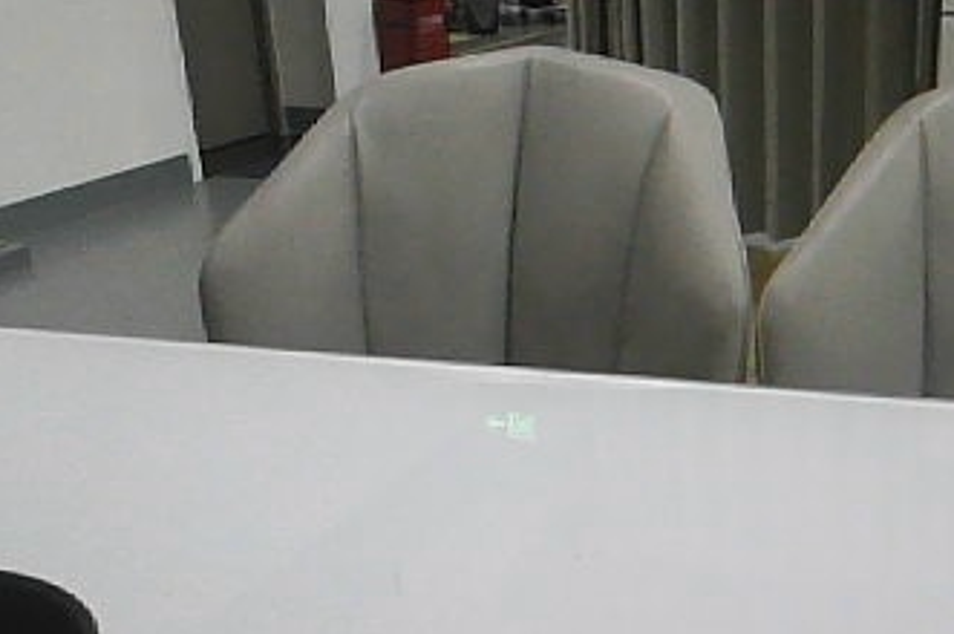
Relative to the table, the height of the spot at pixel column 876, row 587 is 0.000 m.
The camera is 0.312 m above the table.
